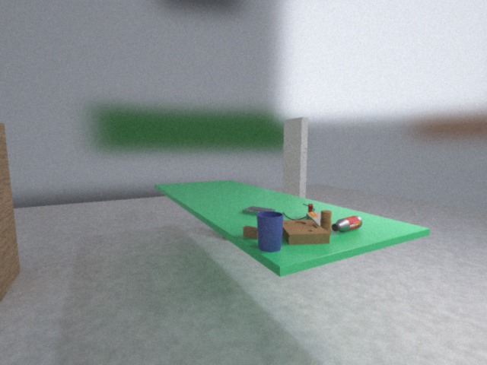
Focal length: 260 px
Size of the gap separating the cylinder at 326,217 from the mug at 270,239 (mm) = 208
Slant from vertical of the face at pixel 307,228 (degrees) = 89
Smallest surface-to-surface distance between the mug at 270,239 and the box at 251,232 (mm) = 15
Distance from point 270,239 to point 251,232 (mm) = 142
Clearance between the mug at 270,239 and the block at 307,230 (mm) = 34
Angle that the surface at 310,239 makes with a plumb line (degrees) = 0
